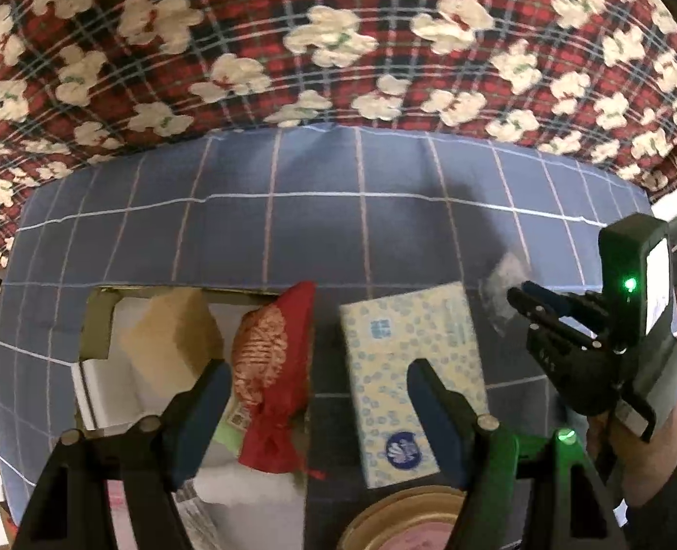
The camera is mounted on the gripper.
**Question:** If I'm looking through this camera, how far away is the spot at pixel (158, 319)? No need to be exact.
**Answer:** That's 154 millimetres.

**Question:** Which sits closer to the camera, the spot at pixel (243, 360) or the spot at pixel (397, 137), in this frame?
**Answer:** The spot at pixel (243, 360) is closest.

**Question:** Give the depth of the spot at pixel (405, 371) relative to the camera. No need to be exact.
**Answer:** It's roughly 178 millimetres from the lens.

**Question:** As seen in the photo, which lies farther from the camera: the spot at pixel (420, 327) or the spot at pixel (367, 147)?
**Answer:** The spot at pixel (367, 147) is further away.

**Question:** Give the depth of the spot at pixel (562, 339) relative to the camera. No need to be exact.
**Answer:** Roughly 153 millimetres.

